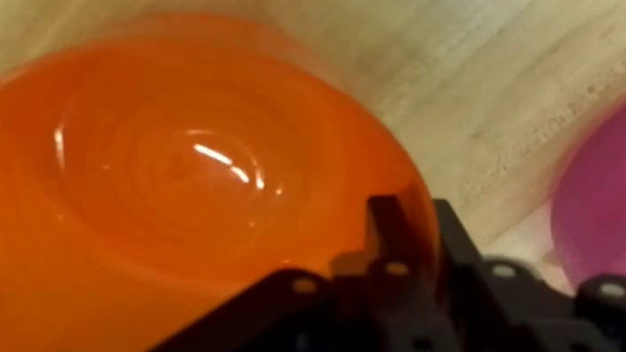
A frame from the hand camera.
Measure how far the spot at pixel (x=439, y=194) and the orange bowl @ (x=158, y=190) are from each other. Measure in inches.
3.9
Which is the more faraway one, the spot at pixel (x=285, y=289) or the orange bowl @ (x=158, y=190)?
orange bowl @ (x=158, y=190)
Give me the range from the camera to the spot at pixel (x=550, y=71). Measure in inches.
8.2
